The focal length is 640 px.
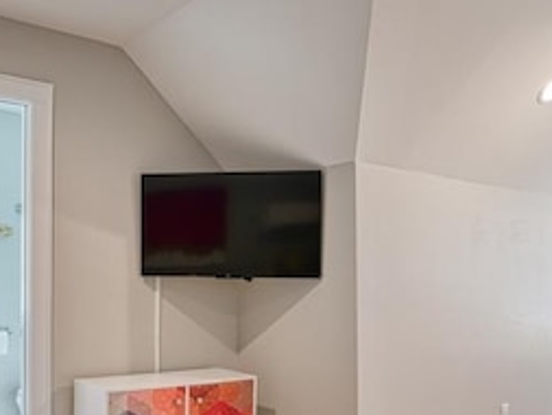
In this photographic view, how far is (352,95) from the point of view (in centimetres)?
308

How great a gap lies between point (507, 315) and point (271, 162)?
72.9 inches

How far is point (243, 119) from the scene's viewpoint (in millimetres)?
3632

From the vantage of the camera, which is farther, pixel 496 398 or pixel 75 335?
pixel 496 398

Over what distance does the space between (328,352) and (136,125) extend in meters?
1.67

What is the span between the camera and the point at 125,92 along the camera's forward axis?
368 centimetres

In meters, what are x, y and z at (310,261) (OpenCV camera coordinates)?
(0.18, 0.30, 3.50)

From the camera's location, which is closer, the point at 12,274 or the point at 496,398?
the point at 496,398

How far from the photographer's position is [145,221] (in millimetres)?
3612

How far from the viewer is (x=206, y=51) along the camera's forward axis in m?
3.38

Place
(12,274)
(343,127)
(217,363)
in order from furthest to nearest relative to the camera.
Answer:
(12,274)
(217,363)
(343,127)

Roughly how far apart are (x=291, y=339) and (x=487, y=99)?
1.64 meters

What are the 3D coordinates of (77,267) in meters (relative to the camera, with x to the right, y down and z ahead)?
(-1.07, 0.33, 3.36)

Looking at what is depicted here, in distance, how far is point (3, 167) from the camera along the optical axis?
4852 mm

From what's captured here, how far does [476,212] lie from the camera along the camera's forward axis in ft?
13.5

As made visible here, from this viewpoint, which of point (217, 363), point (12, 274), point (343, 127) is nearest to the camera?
point (343, 127)

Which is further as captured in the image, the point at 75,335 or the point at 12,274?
the point at 12,274

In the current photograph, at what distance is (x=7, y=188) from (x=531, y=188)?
3787mm

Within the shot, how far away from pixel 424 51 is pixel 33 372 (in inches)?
95.2

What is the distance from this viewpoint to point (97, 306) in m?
3.42

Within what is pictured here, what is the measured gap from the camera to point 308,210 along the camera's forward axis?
3.53m

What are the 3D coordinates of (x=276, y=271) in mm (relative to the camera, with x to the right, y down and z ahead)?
(-10, 365, 3527)

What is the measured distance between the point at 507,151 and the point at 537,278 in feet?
3.46
